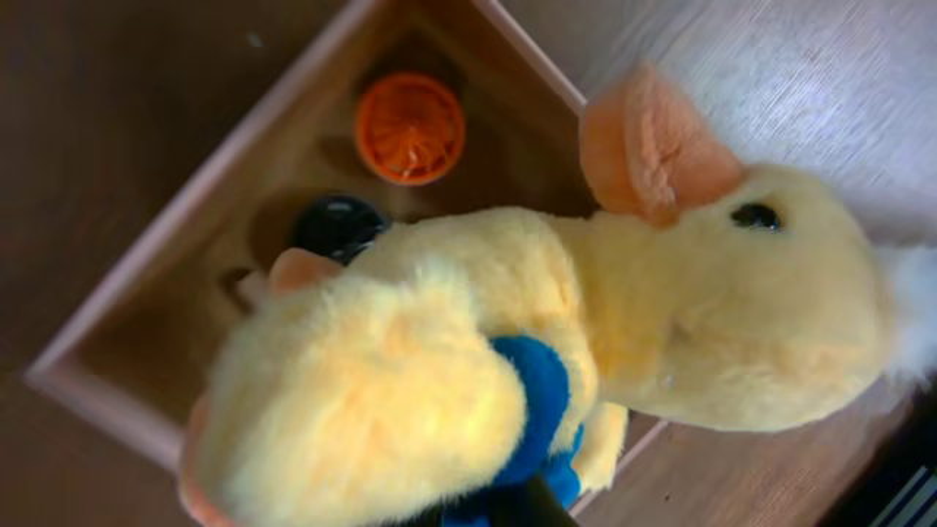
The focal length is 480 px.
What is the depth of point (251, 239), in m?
0.248
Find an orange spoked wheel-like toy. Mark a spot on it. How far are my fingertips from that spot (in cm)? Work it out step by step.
Where the fingertips would meet: at (465, 432), depth ≈ 9.5 cm
Orange spoked wheel-like toy: at (412, 122), depth ≈ 22.4 cm
Forward = object depth − fingertip depth = 22.4 − 9.5 = 12.9 cm
Right of the fingertips ≈ -2.6 cm
Down from the fingertips ≈ -10.1 cm
Straight-line distance = √(forward² + right² + down²) = √(12.9² + (-2.6)² + (-10.1)²) = 16.6 cm
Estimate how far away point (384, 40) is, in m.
0.237
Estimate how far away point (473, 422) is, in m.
0.066
